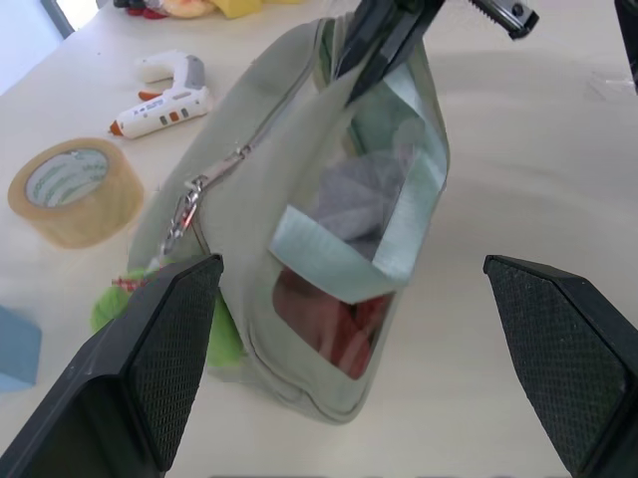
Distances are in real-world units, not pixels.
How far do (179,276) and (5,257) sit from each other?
0.375m

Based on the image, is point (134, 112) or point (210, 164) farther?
point (134, 112)

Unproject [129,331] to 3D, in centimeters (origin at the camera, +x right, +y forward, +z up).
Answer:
(-3.1, 6.4, -1.5)

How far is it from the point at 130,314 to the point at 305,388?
14.0 cm

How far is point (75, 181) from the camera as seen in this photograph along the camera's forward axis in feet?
1.209

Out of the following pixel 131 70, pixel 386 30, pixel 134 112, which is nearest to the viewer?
pixel 386 30

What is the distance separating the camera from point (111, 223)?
355 mm

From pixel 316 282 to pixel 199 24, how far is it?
22.44 inches

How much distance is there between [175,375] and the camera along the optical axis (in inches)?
2.83

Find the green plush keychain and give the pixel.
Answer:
(224, 334)

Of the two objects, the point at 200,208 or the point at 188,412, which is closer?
the point at 188,412

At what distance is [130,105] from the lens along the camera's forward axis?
0.471m

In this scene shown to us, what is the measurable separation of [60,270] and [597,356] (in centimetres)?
38.9

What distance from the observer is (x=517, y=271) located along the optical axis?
8.5 centimetres

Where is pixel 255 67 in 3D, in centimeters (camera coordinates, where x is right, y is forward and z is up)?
(-3.3, 20.4, 9.1)

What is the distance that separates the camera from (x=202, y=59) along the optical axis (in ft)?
1.711

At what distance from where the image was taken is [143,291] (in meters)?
0.075

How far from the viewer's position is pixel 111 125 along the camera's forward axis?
16.46 inches
